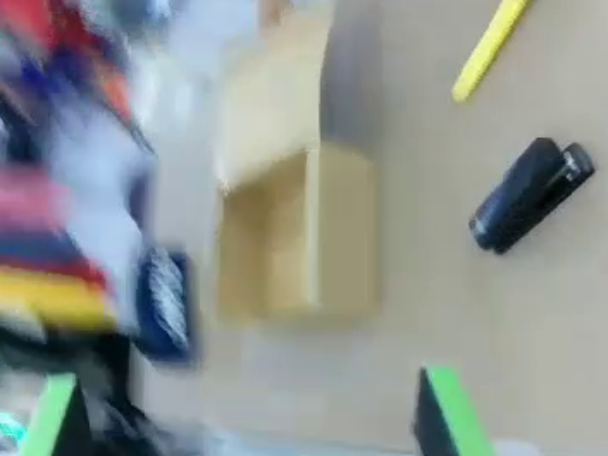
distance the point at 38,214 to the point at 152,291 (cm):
132.5
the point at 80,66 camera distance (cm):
420.4
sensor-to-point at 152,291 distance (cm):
109.2
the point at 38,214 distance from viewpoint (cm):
219.3
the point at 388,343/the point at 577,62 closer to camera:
point at 577,62
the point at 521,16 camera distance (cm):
56.6
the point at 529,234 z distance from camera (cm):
52.9
